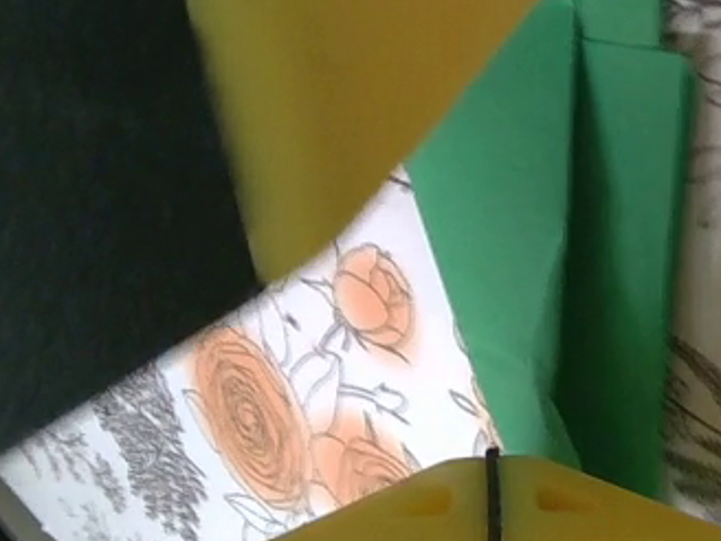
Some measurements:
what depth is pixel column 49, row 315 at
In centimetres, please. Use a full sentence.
Relative to the camera, pixel column 49, row 315 sits at a depth of 5.0 cm.
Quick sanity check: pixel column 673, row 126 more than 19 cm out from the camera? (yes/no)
No.
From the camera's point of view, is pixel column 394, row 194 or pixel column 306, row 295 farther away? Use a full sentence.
Between pixel column 394, row 194 and pixel column 306, row 295, the one that lies farther from the camera is pixel column 306, row 295.
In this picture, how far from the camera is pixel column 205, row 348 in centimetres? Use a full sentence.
From the lens, pixel column 205, row 348 is about 18.5 cm away.
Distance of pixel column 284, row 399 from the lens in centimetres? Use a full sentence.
The estimated depth of pixel column 284, row 399 from the camera is 16.5 cm.
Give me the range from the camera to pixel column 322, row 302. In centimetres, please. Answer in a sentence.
The distance between the camera and pixel column 322, row 302 comes out to 14.4 cm.
